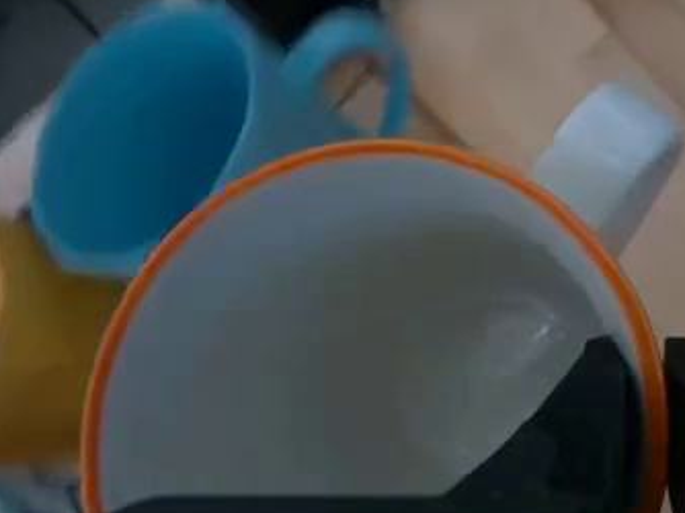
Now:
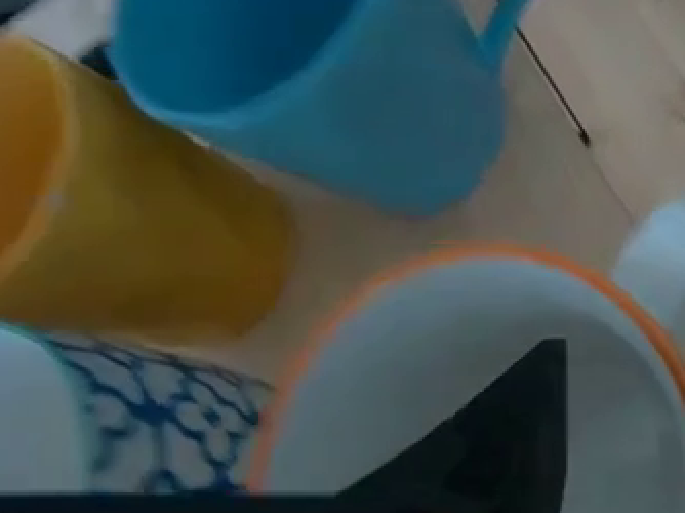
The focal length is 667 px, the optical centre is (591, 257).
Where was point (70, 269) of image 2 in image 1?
[12, 412]
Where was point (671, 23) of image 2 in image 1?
[590, 85]
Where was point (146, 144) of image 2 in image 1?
[77, 286]
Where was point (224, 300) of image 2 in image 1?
hidden
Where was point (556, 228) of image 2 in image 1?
hidden
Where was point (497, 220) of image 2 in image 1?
hidden
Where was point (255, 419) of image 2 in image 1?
out of view
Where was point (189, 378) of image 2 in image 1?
hidden
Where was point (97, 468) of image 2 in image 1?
out of view
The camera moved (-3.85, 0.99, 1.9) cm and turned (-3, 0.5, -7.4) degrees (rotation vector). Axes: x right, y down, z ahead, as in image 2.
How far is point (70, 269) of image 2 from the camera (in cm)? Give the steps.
Match in image 1: (12, 412)
Lens distortion: too large to triangulate
Depth ≈ 18.2 cm
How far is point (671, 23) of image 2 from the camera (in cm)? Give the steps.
Match in image 1: (590, 85)
Lens distortion: small
Without the rotation = (590, 85) rotated by (3, -0.5, 7.4) degrees = (609, 48)
Shift in x = 609 - 671 = -62 px
Pixels from centre = 609 - 591 = 18 px
Depth = (focal length × move right - pixels from centre × move ahead) / shift = (667 × (-3.85) - 18 × 1.9) / (-62) = (-2567.95 - 34.2) / (-62) = -2602.15 / (-62) = 42.0 cm
